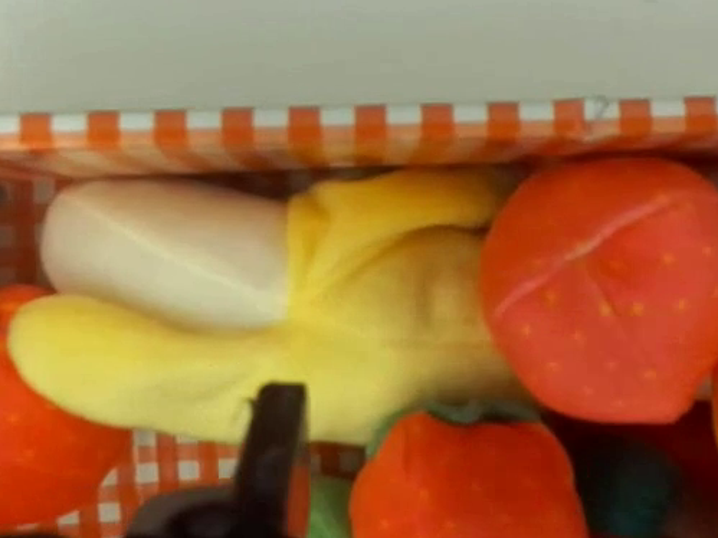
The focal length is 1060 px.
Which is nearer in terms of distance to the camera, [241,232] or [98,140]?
[98,140]

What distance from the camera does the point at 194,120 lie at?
0.162m

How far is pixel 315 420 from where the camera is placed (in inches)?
8.69

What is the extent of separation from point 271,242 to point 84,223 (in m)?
0.038

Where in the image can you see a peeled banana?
[209,356]

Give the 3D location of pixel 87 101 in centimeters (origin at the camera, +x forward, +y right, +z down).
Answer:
(27.0, -6.9, -4.3)

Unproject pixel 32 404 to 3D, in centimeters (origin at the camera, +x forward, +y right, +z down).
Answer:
(22.3, -6.8, 2.9)

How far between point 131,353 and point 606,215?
0.097 meters

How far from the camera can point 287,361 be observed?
21.5 centimetres

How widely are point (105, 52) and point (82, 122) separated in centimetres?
11.4

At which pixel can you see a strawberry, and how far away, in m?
[474, 535], 0.199 m

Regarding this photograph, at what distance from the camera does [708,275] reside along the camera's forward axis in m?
0.188

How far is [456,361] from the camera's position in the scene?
214mm

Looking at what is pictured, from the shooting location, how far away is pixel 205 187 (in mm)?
221

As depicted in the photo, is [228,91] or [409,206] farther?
[228,91]

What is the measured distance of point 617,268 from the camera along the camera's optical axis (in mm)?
188

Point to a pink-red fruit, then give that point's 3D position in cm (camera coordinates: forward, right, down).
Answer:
(616, 289), at (18.9, 4.6, 0.4)

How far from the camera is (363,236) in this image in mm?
211

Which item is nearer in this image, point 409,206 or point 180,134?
point 180,134

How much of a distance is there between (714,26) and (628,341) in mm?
115
